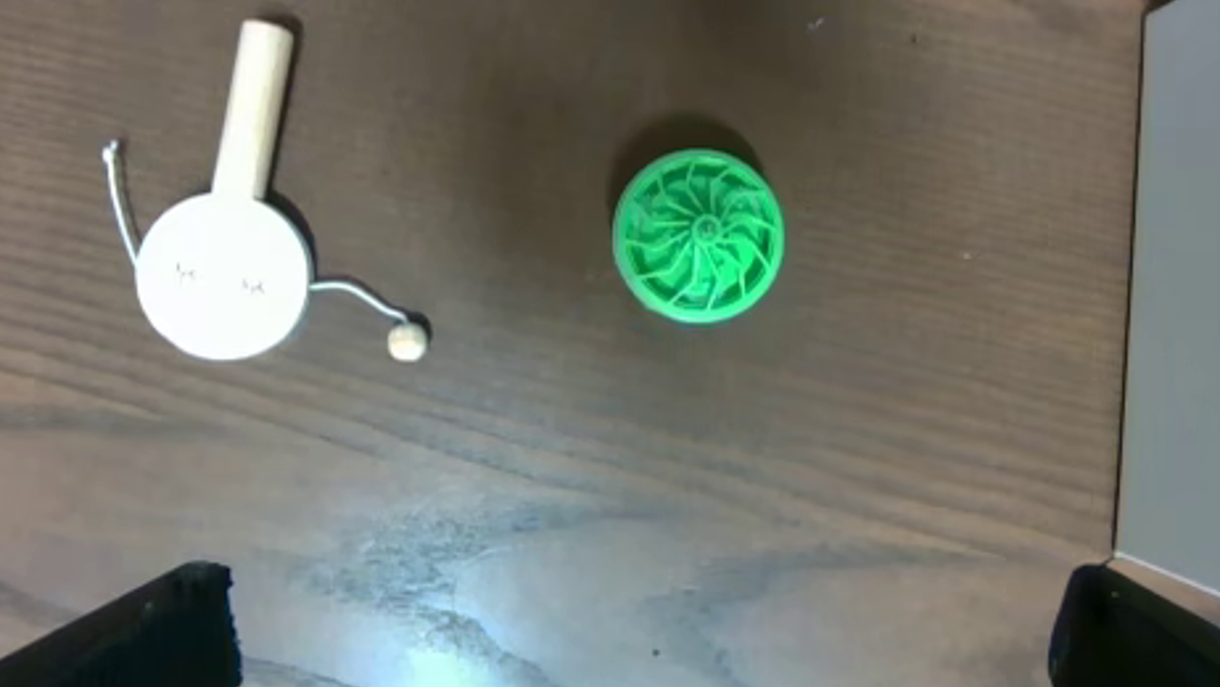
| the green spiral disc at pixel column 701, row 236 span across (cm) | 5 |
| straight-line distance the green spiral disc at pixel column 701, row 236 to the little rattle drum at pixel column 223, row 270 (cm) | 14 |
| estimated depth of the little rattle drum at pixel column 223, row 270 (cm) | 26 |
